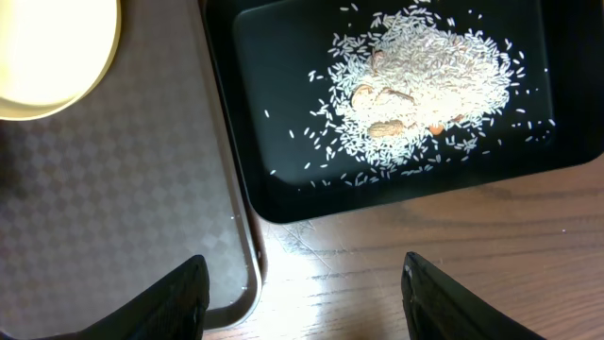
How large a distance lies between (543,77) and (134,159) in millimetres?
359

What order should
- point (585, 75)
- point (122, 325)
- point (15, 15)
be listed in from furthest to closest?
1. point (15, 15)
2. point (585, 75)
3. point (122, 325)

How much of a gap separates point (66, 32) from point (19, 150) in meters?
0.12

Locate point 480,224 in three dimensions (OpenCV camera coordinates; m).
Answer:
(0.163, 0.050, 0.274)

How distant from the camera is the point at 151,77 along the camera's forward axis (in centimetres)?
26.6

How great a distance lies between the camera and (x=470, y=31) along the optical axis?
24.8 cm

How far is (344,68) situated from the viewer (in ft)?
0.84

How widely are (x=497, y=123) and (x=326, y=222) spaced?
0.17 metres

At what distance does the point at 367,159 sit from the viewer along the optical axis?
0.876 ft

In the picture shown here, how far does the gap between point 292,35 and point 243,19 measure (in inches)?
1.71

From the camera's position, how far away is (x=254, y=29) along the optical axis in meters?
0.26

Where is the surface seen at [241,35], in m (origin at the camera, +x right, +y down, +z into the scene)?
(-0.049, -0.112, 0.258)

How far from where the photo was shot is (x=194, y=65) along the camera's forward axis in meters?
0.26

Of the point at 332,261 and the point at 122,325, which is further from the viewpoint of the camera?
the point at 332,261

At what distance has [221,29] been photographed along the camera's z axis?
25.1 centimetres

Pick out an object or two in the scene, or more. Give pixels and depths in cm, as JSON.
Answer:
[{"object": "black tray", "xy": [282, 142], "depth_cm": 26.8}]

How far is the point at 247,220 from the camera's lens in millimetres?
279

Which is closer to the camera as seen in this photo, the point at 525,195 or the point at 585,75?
the point at 585,75
